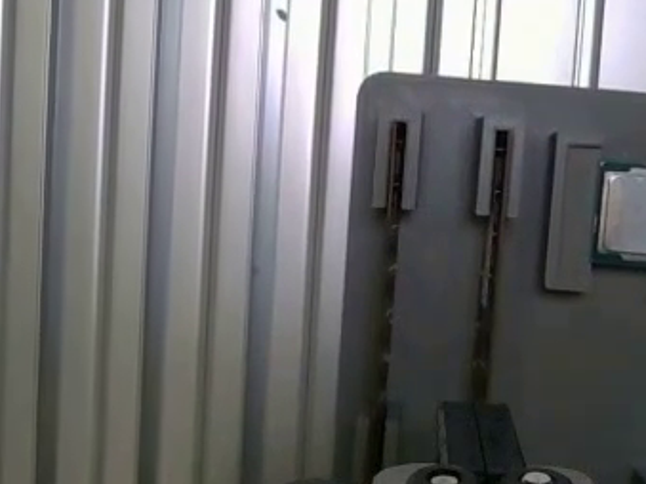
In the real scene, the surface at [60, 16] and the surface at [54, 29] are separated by 5 mm, point to point.
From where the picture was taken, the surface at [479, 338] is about 278 mm away.
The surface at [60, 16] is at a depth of 294 mm.
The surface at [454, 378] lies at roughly 282 mm from the camera.
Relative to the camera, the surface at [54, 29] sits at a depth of 295 mm.
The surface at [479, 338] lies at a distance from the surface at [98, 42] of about 181 mm.
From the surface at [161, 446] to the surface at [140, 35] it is 159 mm.
